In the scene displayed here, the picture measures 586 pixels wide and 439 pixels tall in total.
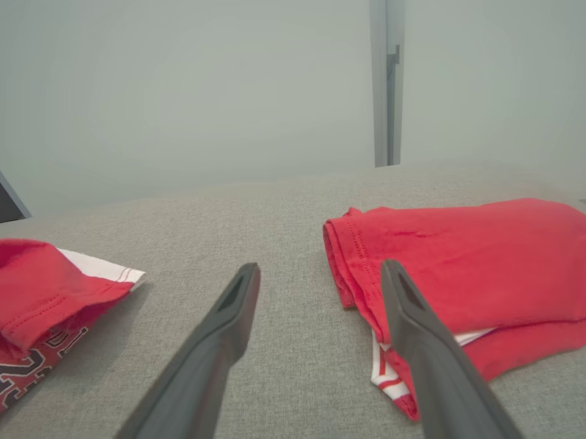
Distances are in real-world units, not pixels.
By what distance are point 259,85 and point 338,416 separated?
67.8 centimetres

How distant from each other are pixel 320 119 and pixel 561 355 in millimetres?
650

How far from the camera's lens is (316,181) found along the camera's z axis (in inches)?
16.99

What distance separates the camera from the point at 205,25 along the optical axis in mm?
645

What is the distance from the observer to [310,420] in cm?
15.6

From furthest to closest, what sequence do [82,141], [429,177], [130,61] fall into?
[82,141], [130,61], [429,177]

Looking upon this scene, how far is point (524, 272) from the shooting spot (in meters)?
0.186

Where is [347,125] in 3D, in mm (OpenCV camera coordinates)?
(128, -220, 726)

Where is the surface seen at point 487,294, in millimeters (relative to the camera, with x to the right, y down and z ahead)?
(121, 47, 176)

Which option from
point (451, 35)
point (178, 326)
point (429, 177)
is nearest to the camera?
point (178, 326)

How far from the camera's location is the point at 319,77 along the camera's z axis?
2.230ft

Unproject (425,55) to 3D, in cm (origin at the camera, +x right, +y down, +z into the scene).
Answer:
(28.1, -35.0, 64.7)

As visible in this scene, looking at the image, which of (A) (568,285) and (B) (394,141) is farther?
(B) (394,141)

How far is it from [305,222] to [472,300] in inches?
7.23

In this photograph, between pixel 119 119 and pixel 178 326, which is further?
pixel 119 119

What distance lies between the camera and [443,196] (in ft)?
1.112

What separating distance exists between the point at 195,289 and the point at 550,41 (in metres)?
0.851

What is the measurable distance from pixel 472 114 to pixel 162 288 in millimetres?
756

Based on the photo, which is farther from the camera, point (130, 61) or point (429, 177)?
point (130, 61)

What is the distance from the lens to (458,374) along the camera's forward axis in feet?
0.194

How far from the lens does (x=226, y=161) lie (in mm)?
783

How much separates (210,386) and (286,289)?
174mm

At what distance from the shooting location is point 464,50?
0.638m
